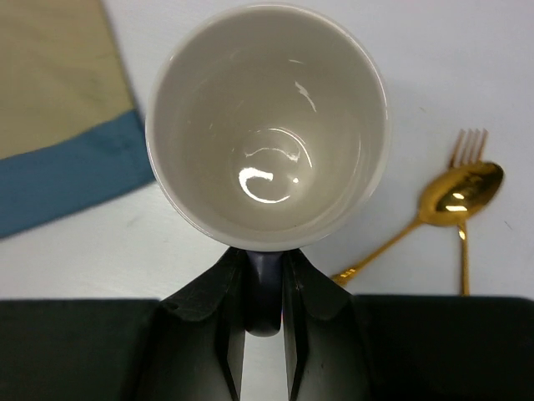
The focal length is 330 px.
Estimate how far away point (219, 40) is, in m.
0.12
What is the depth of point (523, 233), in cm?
26.8
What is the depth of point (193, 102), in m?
0.13
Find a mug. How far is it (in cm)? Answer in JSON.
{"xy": [268, 119], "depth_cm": 15.3}
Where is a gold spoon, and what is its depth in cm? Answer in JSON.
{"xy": [460, 192], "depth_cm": 24.6}
